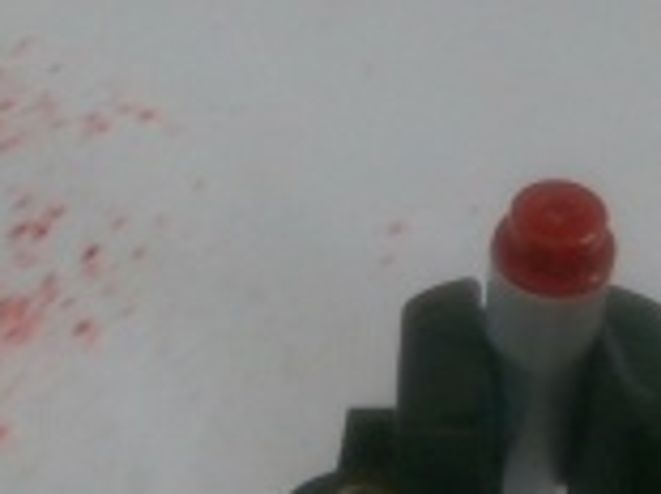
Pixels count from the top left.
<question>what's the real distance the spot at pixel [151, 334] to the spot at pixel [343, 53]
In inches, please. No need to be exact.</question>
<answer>5 inches</answer>
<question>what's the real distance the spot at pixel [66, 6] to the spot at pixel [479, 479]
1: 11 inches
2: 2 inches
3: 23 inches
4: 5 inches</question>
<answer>1</answer>
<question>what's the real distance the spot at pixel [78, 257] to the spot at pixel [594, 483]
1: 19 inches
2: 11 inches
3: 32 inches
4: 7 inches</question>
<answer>4</answer>
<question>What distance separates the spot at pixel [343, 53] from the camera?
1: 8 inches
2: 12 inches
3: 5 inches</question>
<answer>2</answer>
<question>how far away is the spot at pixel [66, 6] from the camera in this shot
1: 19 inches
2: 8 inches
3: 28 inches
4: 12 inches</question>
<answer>4</answer>
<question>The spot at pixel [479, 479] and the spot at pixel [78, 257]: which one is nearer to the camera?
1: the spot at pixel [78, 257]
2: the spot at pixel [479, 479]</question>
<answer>2</answer>
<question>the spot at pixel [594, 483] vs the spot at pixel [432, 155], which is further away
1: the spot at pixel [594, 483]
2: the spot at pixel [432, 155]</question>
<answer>2</answer>
